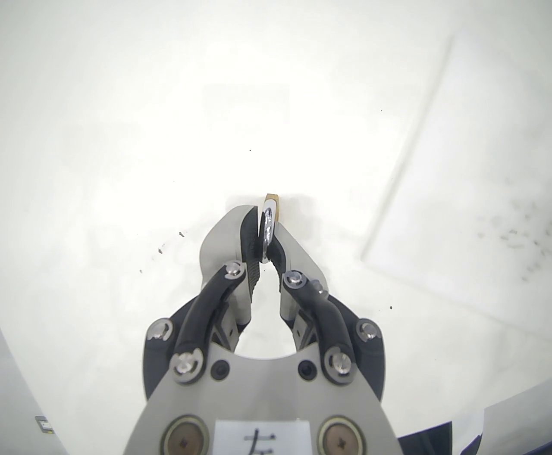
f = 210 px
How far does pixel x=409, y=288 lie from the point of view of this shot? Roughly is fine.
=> ~169 mm.
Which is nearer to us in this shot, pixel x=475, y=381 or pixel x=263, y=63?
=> Pixel x=263, y=63.
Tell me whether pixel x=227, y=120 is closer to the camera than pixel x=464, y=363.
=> Yep.
